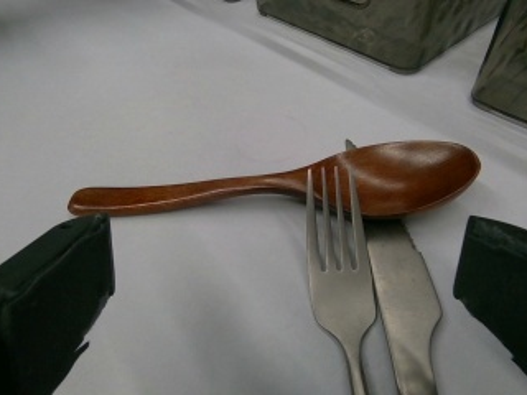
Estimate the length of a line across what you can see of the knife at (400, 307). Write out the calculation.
Physical span ≈ 2.1 cm
Opposite edges: (381, 312), (437, 299)
Apparent span = sqrt((437 - 381)^2 + (312 - 299)^2) = 57 px
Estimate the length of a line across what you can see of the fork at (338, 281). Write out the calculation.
Physical span ≈ 2.3 cm
Opposite edges: (310, 285), (371, 278)
Apparent span = sqrt((371 - 310)^2 + (285 - 278)^2) = 61 px
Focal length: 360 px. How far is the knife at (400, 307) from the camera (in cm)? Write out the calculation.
Depth = focal length * physical span / apparent span = 360 * 2.1 / 57 = 13.3 cm
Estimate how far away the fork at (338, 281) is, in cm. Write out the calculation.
Depth = focal length * physical span / apparent span = 360 * 2.3 / 61 = 13.6 cm
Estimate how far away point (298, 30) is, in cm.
26.6
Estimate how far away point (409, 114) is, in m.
0.191
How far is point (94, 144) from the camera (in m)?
0.215
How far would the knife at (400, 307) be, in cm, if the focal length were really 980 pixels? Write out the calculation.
Depth = focal length * physical span / apparent span = 980 * 2.1 / 57 = 36.1 cm
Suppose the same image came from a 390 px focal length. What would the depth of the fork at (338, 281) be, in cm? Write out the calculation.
Depth = focal length * physical span / apparent span = 390 * 2.3 / 61 = 14.7 cm
